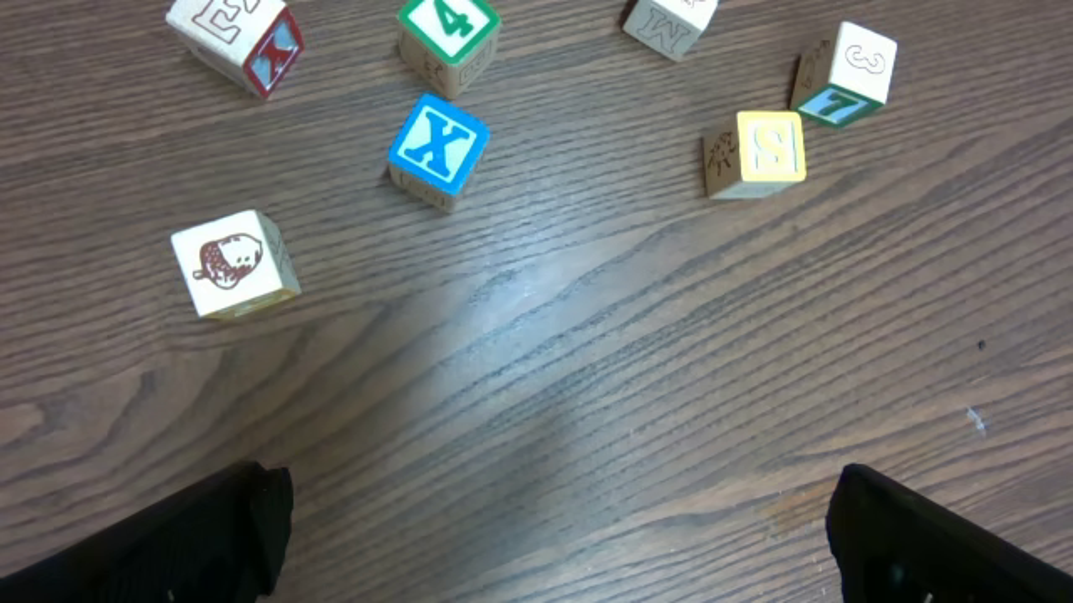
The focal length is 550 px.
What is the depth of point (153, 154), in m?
0.216
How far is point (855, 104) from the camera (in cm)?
25.0
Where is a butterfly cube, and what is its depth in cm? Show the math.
Pixel: (847, 66)
Opposite edges: (801, 65), (889, 85)
Span in the image = √((889 − 801)² + (85 − 65)²) = 90 px
True span ≈ 4.0 cm
Depth = focal length × true span ÷ span in the image = 550 × 4.0 ÷ 90 = 24.4 cm
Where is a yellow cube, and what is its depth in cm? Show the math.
Pixel: (755, 149)
Opposite edges: (704, 154), (803, 154)
Span in the image = 803 − 704 = 99 px
True span ≈ 4.1 cm
Depth = focal length × true span ÷ span in the image = 550 × 4.1 ÷ 99 = 22.8 cm
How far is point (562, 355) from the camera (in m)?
0.239
